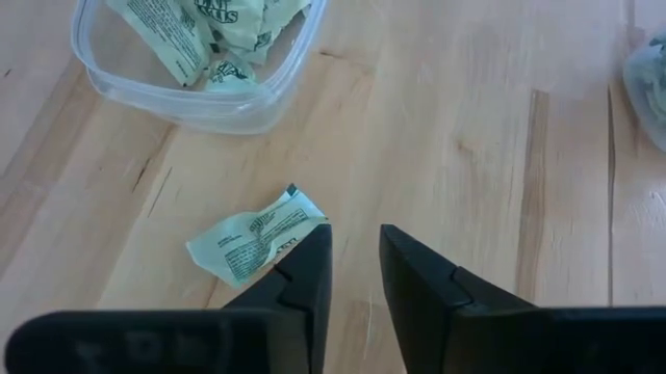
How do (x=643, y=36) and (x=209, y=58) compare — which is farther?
(x=643, y=36)

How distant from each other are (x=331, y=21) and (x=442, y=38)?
0.217 feet

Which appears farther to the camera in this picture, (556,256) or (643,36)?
(643,36)

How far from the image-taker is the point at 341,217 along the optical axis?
0.529 ft

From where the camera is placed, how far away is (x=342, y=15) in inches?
7.88

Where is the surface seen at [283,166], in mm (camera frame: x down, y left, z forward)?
(-10, 23, 168)

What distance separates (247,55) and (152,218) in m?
0.095

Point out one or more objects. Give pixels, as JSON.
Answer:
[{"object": "tub", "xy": [198, 88]}]

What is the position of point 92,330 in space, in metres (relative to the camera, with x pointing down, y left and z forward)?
(0.015, 0.025, 0.036)

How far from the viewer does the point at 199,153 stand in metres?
0.169

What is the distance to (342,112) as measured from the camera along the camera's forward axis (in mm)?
179

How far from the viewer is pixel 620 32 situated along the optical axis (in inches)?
8.06

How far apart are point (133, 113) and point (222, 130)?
0.159 feet

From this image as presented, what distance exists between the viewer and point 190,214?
15.9cm

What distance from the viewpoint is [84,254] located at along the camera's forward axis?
151mm

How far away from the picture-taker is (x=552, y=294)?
15.4cm

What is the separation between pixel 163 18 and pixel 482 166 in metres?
0.165

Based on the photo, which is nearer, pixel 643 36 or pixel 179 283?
pixel 179 283
